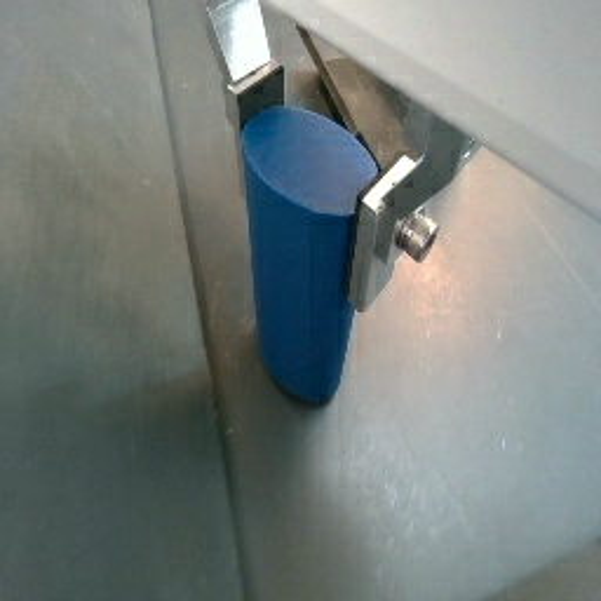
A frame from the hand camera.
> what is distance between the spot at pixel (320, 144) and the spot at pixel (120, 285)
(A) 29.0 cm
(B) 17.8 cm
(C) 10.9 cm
C
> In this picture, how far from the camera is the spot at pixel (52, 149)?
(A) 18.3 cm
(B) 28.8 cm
A
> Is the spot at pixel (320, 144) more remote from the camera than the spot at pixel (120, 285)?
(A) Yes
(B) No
B
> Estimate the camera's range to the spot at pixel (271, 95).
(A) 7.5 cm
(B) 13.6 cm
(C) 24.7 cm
B
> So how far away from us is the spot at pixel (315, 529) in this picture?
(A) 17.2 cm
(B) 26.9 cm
A
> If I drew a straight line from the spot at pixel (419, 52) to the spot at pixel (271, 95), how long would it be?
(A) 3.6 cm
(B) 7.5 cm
B
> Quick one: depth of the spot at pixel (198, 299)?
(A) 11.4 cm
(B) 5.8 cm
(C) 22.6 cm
C
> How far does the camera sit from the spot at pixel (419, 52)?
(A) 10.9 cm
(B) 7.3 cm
B
